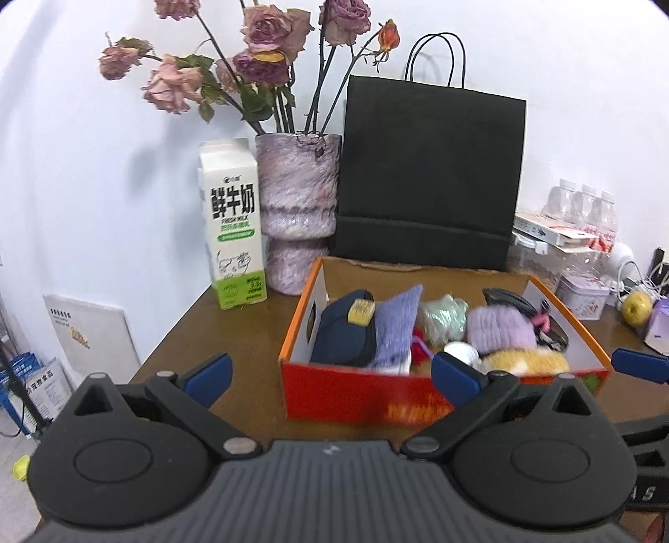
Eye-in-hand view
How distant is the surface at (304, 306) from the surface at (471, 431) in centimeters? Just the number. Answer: 25.6
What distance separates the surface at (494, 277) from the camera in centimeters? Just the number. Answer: 41.7
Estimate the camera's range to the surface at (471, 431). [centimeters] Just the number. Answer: 6.4
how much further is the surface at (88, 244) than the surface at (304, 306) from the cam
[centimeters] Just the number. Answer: 30.3
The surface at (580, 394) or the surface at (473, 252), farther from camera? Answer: surface at (473, 252)
